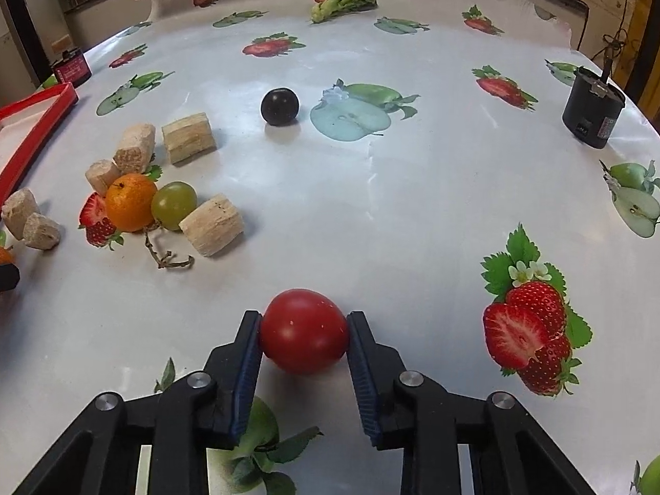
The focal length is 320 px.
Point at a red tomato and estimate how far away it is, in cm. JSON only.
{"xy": [304, 330], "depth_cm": 10.1}
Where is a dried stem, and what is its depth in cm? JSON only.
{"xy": [164, 256], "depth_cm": 16.1}
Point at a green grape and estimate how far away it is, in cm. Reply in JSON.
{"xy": [174, 205], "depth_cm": 15.8}
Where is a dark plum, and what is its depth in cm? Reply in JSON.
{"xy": [280, 106], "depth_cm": 20.6}
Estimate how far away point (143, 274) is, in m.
0.156
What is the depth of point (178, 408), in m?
0.063
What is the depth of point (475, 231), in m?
0.156
